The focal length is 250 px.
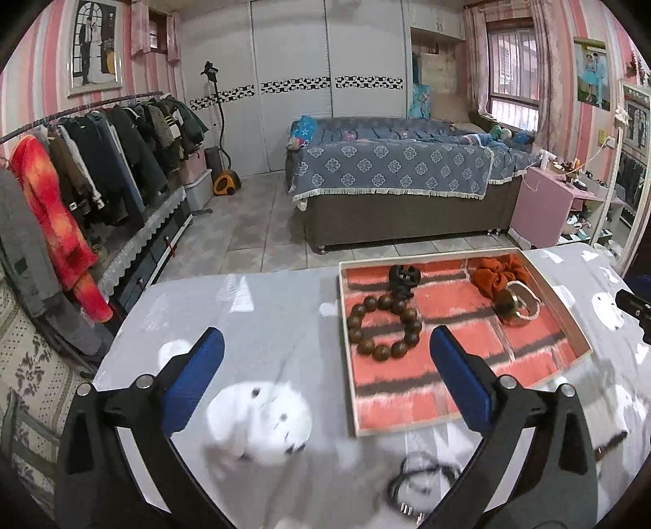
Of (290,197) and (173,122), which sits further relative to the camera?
(290,197)

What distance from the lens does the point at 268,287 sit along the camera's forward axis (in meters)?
0.372

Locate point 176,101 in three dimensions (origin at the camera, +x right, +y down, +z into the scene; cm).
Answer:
(-133.1, -141.3, 163.5)

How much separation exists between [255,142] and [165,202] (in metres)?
1.666

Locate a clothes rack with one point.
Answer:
(81,171)

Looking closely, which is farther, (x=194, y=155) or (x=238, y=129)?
(x=238, y=129)

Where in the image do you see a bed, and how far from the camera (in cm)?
[390, 179], 138.7 cm

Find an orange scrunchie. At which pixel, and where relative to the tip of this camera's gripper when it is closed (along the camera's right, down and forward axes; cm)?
[498,277], offset (26.1, -0.7, 18.2)

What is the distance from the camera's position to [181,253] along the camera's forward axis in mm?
1856

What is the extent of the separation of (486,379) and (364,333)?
238mm

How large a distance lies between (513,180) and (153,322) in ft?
6.963

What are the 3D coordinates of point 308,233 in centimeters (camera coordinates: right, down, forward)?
(-11.7, -18.2, 177.9)

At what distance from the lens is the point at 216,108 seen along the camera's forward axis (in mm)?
2623

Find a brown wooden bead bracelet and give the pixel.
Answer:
[382, 325]

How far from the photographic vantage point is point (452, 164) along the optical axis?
1351 mm

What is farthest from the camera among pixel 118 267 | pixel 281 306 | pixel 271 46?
pixel 271 46

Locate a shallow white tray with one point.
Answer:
(563,309)

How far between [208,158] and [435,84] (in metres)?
3.227

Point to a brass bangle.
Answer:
[519, 303]

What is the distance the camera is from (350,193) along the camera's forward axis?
1410 millimetres

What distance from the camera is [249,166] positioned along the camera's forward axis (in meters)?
3.148

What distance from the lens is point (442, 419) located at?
0.560 feet

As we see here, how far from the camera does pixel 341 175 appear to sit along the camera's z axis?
1350 millimetres
